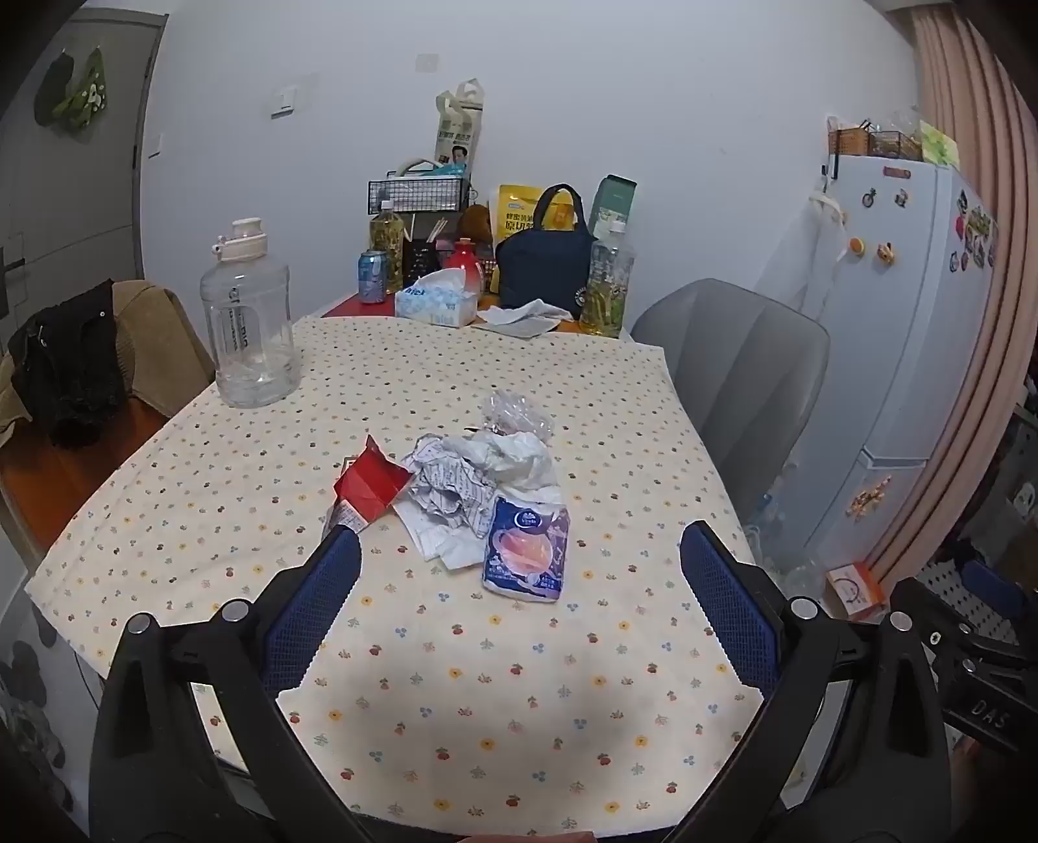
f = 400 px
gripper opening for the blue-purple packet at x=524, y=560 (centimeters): 5.4
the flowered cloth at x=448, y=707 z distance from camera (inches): 7.2
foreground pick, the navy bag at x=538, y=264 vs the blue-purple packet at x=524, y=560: blue-purple packet
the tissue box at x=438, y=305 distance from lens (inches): 27.3
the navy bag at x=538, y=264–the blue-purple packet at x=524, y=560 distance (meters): 0.672
